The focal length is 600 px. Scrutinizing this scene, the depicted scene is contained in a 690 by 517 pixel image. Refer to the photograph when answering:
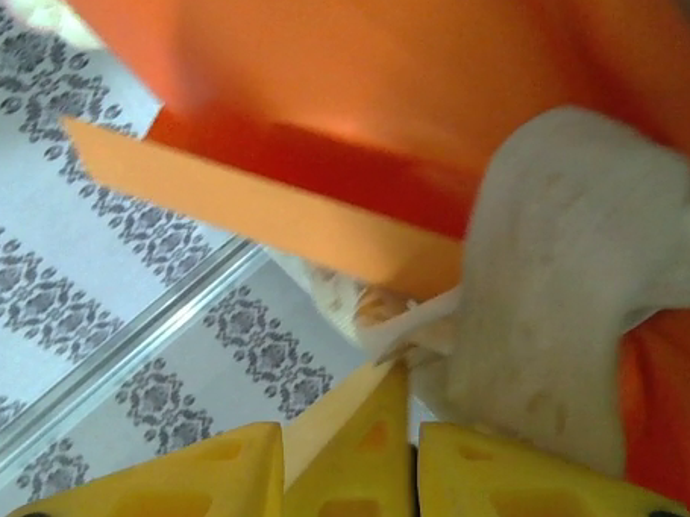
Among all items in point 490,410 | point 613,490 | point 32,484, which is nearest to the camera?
point 613,490

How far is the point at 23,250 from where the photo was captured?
0.518 m

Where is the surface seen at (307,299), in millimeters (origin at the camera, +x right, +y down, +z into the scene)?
(-47, 50, 746)

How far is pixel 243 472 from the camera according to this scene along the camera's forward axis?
0.075m

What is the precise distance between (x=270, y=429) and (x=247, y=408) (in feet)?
2.098

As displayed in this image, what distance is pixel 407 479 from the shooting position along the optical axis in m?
0.096

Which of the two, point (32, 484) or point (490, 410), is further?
point (32, 484)

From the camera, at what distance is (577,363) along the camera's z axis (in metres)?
0.084

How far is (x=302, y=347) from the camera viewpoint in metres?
0.722

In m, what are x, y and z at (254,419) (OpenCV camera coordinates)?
(-0.104, 0.184, 0.695)

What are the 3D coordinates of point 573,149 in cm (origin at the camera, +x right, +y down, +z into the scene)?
(3.3, -1.6, 8.5)

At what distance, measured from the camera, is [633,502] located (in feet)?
0.219

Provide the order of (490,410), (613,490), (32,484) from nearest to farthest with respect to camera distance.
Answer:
1. (613,490)
2. (490,410)
3. (32,484)

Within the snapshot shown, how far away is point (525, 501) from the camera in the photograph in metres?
0.073

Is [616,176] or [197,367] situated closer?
[616,176]

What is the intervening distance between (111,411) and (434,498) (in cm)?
70.6

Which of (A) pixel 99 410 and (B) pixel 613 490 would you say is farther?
(A) pixel 99 410

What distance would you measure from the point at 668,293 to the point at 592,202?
17 millimetres

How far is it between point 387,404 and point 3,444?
0.719 m

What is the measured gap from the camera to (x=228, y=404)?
2.312 feet

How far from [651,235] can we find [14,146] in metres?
0.467

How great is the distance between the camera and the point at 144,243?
0.633 m

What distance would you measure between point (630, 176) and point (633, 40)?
0.023m
